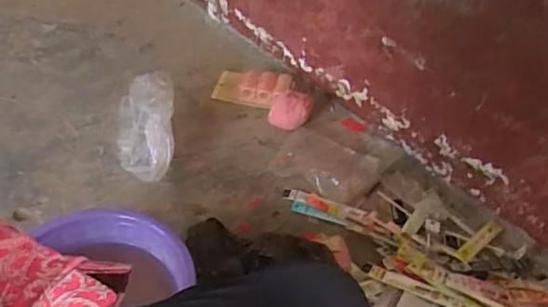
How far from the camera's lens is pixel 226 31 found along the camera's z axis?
1503mm

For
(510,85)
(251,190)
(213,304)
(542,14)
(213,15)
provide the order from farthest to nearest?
(213,15) > (251,190) > (510,85) > (542,14) > (213,304)

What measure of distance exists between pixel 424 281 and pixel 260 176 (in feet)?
1.24

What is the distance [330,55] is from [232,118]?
280 millimetres

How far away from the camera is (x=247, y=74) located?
1.29 meters

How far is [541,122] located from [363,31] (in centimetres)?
41.8

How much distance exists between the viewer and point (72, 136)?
1115 mm

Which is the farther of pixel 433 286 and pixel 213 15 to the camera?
pixel 213 15

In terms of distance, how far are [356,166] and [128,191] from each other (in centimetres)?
46.5

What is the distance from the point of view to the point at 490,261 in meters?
0.94

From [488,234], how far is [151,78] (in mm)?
746

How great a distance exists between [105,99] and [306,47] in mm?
487

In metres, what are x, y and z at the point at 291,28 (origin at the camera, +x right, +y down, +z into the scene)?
(0.043, -0.312, 1.300)

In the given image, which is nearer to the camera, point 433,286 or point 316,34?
point 433,286

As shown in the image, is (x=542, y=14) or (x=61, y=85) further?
(x=61, y=85)

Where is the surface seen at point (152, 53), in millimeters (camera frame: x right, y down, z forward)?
(-310, -255, 1329)

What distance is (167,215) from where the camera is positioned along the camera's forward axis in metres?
0.97

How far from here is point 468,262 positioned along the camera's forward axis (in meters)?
0.91

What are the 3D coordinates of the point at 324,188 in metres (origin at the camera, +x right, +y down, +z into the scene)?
(0.099, 0.068, 1.021)

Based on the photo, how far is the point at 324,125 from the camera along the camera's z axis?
3.935ft

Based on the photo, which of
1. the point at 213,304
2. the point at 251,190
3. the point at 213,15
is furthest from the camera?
the point at 213,15

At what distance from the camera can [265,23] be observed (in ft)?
4.59

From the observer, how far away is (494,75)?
36.23 inches
